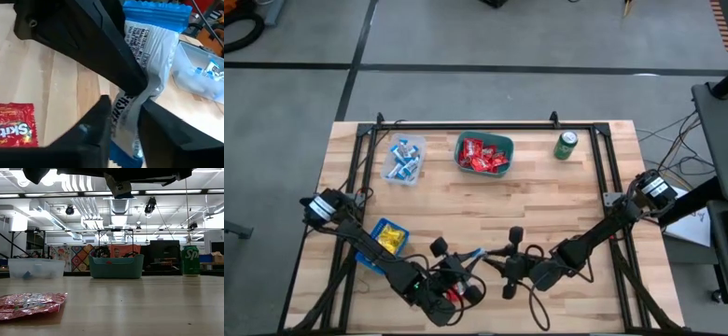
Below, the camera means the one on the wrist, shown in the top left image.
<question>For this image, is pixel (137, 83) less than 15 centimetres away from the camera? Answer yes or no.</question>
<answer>yes</answer>
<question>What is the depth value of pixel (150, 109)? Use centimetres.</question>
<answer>I'd say 8.9 centimetres.</answer>
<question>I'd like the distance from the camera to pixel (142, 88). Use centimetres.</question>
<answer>It's about 10.1 centimetres away.</answer>
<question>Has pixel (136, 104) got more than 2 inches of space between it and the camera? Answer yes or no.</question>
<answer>yes</answer>
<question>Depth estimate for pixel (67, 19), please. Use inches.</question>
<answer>Approximately 4.3 inches.</answer>
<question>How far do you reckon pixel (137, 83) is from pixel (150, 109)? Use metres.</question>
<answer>It comes to 0.018 metres.</answer>
